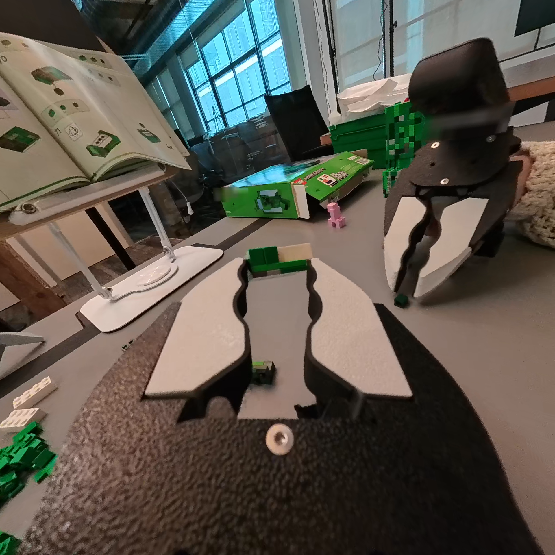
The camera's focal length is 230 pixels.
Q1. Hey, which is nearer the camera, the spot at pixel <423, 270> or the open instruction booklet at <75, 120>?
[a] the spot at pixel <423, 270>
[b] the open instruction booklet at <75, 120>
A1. a

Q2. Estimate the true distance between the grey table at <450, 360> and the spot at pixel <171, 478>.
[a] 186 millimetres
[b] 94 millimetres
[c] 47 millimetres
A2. a

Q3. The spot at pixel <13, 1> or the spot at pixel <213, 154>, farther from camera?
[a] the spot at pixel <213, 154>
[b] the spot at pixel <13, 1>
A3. a

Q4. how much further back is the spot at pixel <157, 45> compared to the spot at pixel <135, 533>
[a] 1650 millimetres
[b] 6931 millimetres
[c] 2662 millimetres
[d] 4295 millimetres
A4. d

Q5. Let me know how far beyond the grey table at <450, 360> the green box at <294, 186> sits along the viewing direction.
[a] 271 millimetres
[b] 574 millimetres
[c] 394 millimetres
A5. a

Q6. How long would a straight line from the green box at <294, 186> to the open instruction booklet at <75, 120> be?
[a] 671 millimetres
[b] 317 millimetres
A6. b

